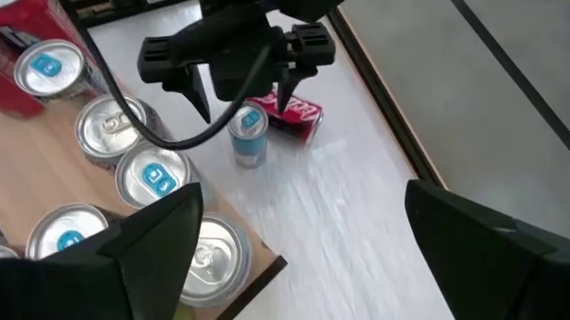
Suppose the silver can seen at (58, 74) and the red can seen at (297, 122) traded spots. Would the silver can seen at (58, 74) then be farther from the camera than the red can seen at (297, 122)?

Yes

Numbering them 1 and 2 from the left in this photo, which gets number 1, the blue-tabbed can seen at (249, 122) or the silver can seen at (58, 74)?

The silver can

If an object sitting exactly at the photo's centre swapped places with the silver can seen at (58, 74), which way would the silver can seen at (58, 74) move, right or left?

Right

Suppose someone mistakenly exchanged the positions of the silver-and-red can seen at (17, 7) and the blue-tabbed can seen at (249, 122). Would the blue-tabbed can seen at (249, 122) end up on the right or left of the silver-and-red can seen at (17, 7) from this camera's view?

Left

